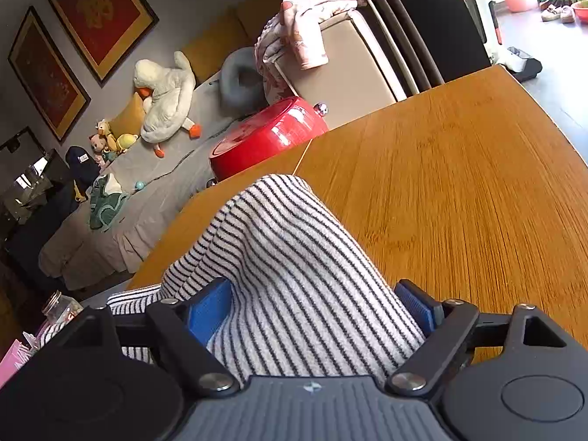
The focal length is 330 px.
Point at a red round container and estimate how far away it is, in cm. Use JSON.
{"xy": [265, 135], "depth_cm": 57.2}
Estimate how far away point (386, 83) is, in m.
0.773
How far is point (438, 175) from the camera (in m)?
0.228
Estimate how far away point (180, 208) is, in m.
1.168
